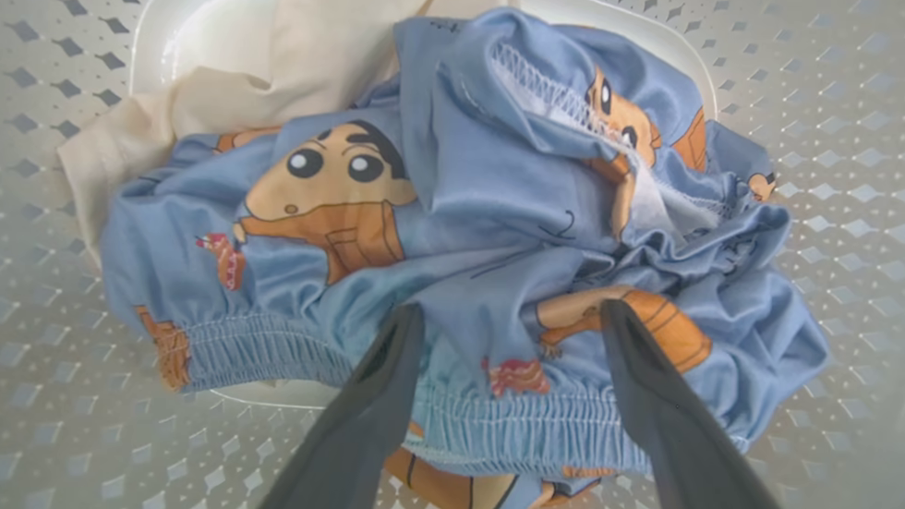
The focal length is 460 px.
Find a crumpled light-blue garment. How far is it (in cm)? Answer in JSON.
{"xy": [488, 214], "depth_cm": 9.6}
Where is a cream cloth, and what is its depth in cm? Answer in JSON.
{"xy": [331, 31], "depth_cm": 11.8}
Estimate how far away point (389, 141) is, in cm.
10.7
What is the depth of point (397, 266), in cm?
10.2
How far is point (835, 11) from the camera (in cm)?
13.3
